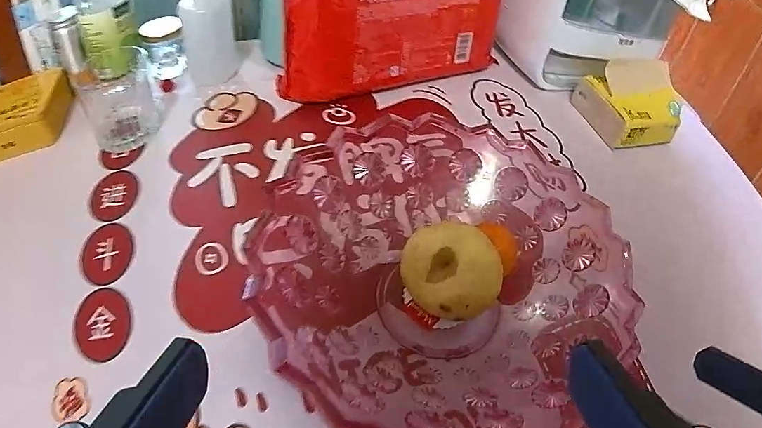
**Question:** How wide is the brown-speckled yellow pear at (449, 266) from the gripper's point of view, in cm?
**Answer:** 7.0 cm

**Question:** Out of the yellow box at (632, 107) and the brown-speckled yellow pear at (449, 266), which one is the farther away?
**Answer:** the yellow box

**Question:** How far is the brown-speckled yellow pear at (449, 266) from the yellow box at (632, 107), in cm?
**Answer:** 36.8 cm

